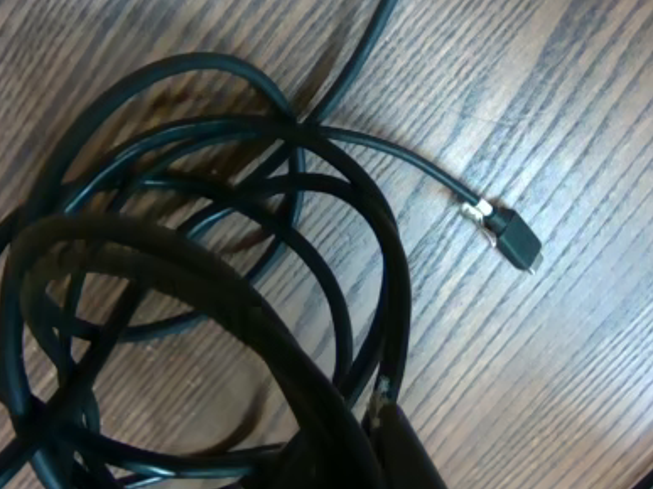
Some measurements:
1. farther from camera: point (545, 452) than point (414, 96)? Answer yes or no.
yes
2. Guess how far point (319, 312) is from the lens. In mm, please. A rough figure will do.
189
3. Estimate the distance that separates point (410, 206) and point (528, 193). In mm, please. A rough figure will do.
42
